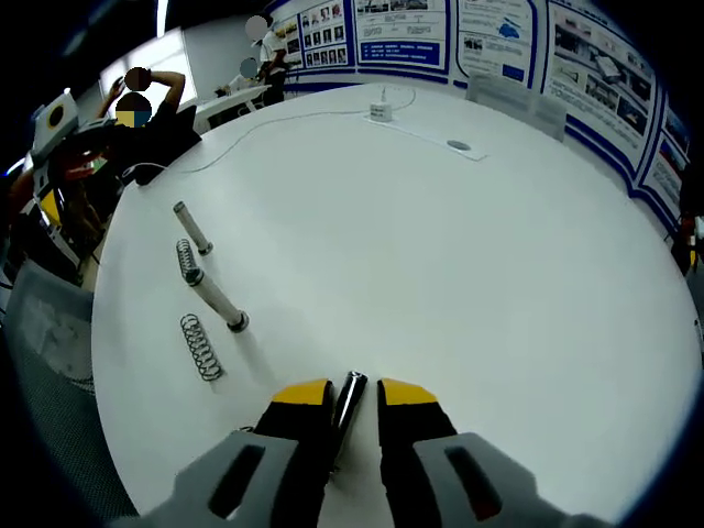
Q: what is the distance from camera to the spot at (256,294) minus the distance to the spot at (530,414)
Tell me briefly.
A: Around 2.6 inches deeper.
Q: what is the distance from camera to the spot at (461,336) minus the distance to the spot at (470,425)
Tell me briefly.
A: Around 1.4 inches deeper.
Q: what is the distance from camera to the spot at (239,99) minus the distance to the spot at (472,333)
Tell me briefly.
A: Around 50.2 inches deeper.
